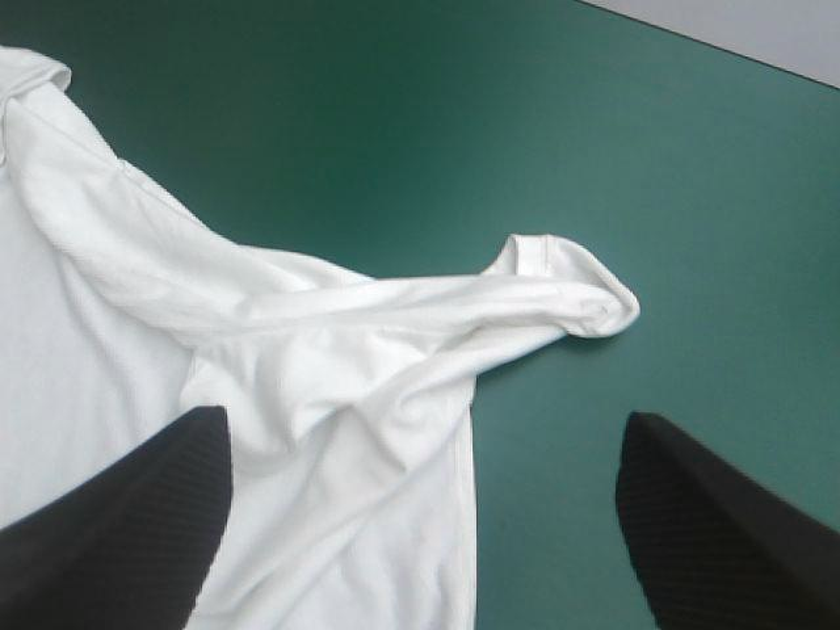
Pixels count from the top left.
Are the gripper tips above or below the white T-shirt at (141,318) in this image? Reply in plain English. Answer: The gripper tips appear below the white T-shirt at (141,318) in the image.
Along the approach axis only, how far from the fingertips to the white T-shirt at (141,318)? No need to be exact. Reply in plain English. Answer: 28 centimetres more.
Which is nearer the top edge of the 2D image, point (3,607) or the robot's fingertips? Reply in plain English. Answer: The robot's fingertips are nearer the top of the 2D image than point (3,607).
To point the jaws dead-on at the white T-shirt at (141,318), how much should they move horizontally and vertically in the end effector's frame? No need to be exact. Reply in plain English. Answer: Go 18 centimetres to the left and 10 centimetres down.
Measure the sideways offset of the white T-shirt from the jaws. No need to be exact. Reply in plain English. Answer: Looks like 18 centimetres to the left.
